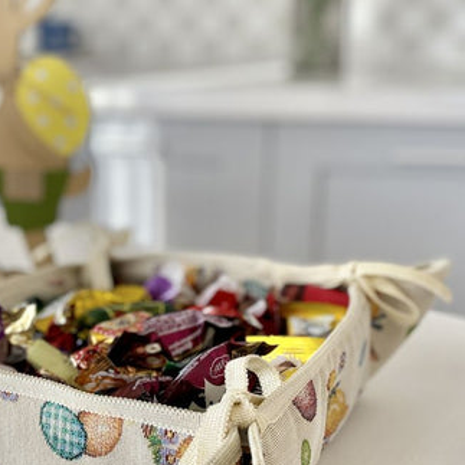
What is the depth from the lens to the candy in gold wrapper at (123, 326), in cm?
58.9
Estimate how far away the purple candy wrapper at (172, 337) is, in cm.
57.2
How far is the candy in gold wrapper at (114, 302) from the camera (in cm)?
66.3
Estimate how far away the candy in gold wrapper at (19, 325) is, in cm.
59.9
